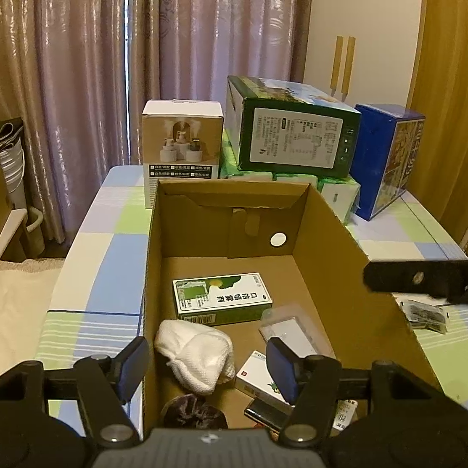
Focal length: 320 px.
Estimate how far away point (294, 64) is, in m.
1.236
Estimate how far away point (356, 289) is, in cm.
30.7
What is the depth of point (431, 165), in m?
0.738
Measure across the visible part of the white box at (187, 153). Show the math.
True size ≈ 13.2 cm
Edge pixels: (142, 154), (220, 153)
Size in pixels = √((220 − 142)² + (154 − 153)²) = 78 px
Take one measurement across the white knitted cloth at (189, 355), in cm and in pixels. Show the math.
True size ≈ 6.0 cm
Edge pixels: (171, 368), (222, 332)
Size in pixels = √((222 − 171)² + (368 − 332)²) = 62 px
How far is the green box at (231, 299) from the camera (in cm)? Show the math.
True size ≈ 11.5 cm
Edge pixels: (175, 304), (269, 296)
Size in pixels = √((269 − 175)² + (304 − 296)²) = 94 px
Distance = focal length × true size / size in pixels = 320 × 11.5 / 94 = 39.1 cm
